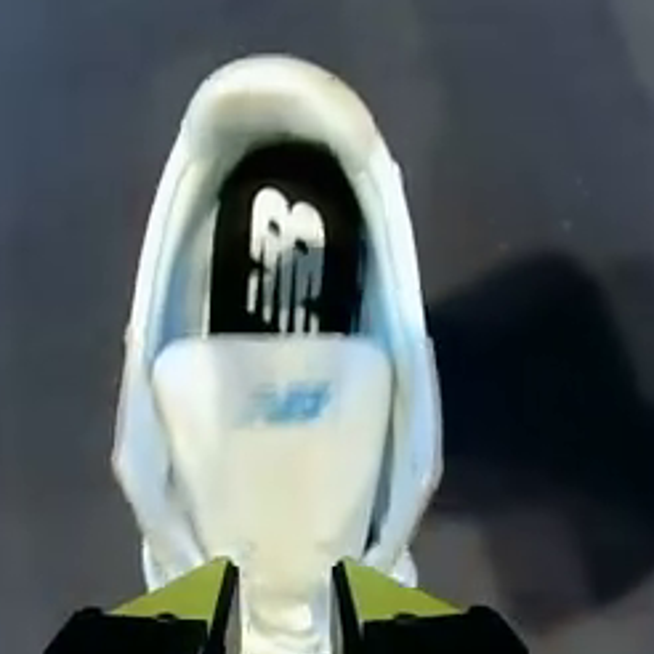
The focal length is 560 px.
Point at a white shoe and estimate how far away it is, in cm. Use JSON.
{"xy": [277, 424], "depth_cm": 15.2}
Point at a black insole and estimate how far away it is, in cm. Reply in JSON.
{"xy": [288, 219], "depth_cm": 20.9}
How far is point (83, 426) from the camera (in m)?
0.264
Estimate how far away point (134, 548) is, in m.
0.262
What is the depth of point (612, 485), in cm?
24.1
